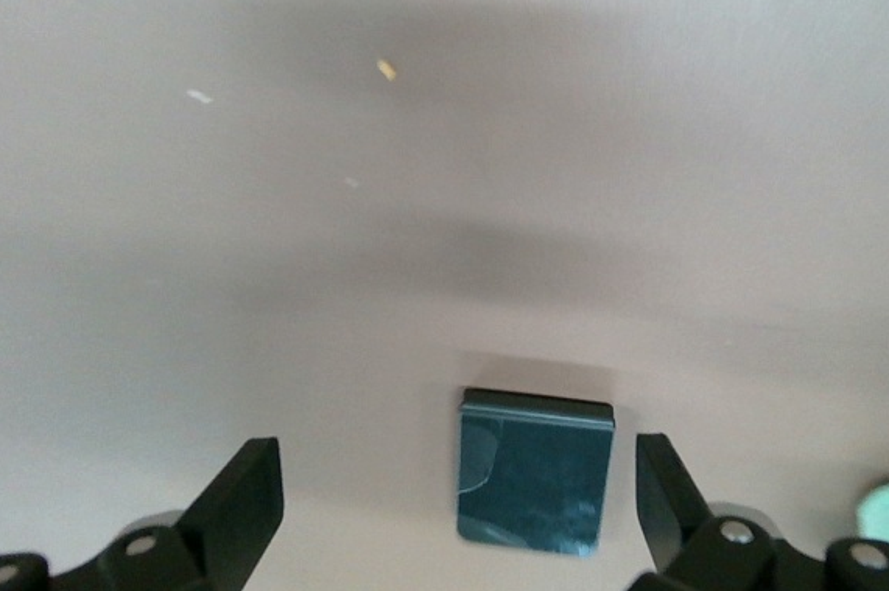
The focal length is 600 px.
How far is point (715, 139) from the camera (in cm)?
22.7
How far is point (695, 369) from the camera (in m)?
0.26
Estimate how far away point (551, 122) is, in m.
0.23
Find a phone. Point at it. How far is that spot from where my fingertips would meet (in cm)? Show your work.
Where the fingertips would meet: at (459, 445), depth ≈ 16.4 cm
Phone: at (534, 473), depth ≈ 28.0 cm
Ahead = object depth - fingertip depth = 28.0 - 16.4 = 11.6 cm
Right of the fingertips ≈ 2.7 cm
Down from the fingertips ≈ 5.5 cm
Total distance = √(ahead² + right² + down²) = √(11.6² + 2.7² + 5.5²) = 13.1 cm
